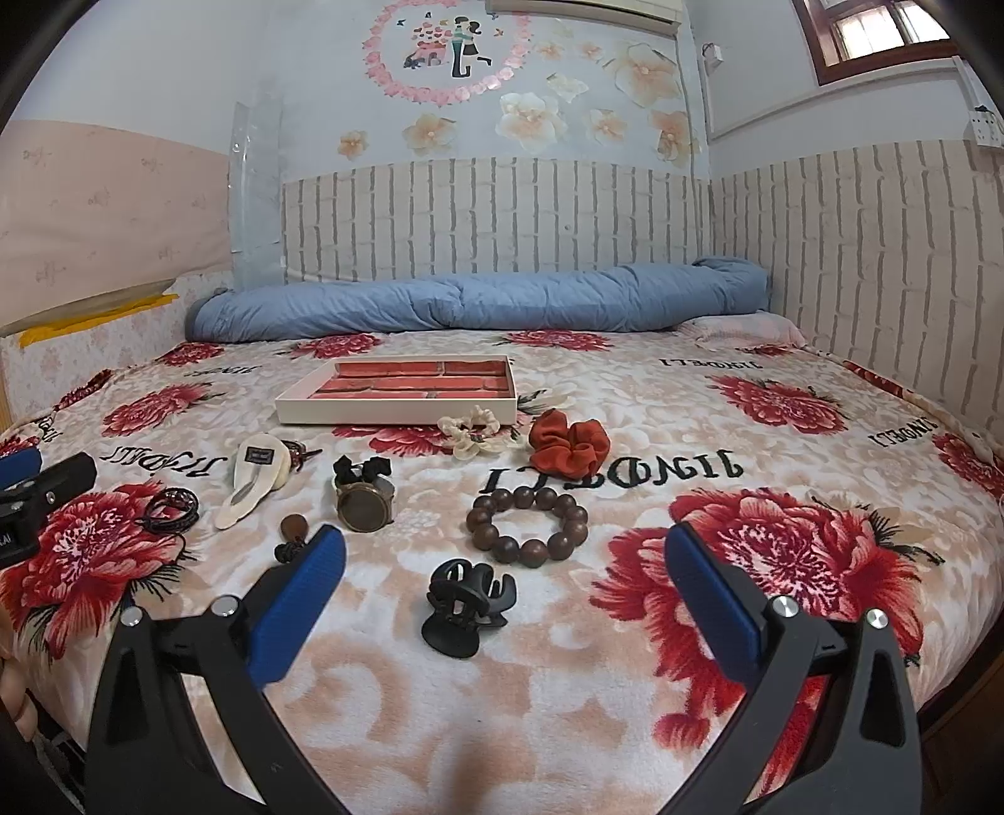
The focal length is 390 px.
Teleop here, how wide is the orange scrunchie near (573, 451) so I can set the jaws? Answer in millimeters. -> 79 millimeters.
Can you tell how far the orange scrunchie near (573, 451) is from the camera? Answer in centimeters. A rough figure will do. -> 38 centimeters.
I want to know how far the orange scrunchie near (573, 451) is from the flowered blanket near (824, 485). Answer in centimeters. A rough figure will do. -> 29 centimeters.
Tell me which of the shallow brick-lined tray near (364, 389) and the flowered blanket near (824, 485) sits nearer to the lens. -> The flowered blanket.
